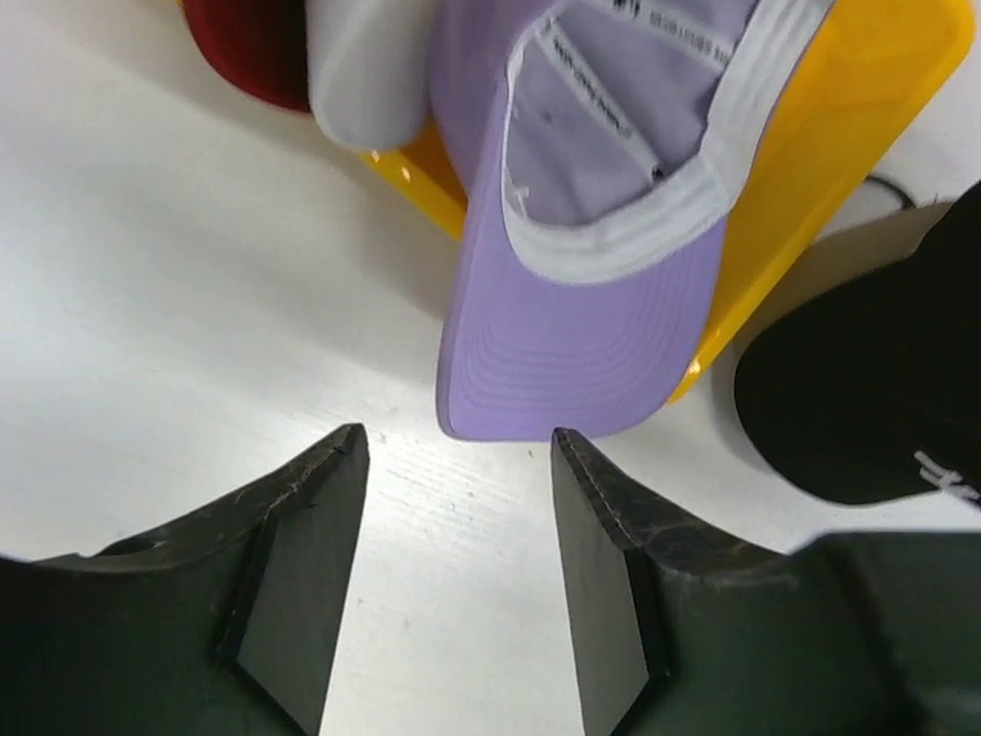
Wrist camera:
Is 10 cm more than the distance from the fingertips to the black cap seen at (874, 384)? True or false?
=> False
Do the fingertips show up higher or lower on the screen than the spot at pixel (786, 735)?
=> Higher
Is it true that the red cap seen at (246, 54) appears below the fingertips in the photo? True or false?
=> False
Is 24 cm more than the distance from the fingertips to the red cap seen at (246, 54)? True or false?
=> True
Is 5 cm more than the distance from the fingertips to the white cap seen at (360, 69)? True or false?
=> False
